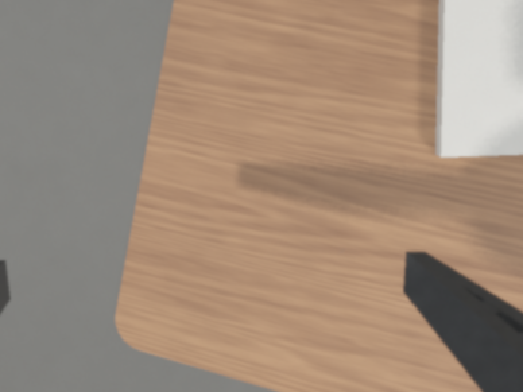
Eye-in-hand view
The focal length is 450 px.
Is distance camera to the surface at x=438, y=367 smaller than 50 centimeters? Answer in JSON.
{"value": true}
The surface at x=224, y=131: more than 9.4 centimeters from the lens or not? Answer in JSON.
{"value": true}
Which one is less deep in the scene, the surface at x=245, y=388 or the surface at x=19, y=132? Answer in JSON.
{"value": "surface at x=19, y=132"}
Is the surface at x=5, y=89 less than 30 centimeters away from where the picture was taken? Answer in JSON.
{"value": true}
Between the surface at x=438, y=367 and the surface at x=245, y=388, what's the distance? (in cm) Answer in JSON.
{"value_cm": 9.4}
